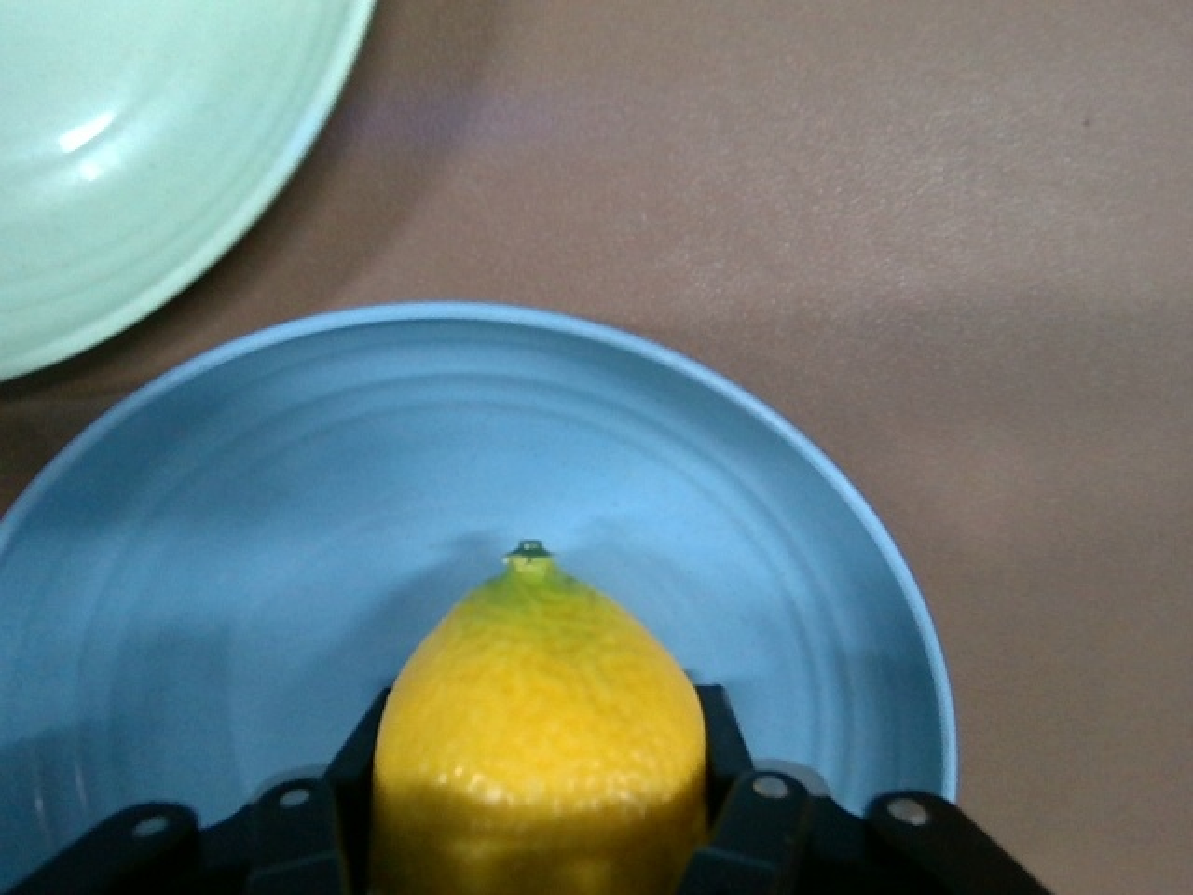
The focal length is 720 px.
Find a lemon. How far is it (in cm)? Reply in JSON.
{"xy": [537, 737], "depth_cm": 10.6}
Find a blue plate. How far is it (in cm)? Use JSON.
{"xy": [746, 504], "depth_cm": 14.8}
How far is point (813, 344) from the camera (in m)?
0.151
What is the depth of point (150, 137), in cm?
12.9
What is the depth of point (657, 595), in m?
0.151
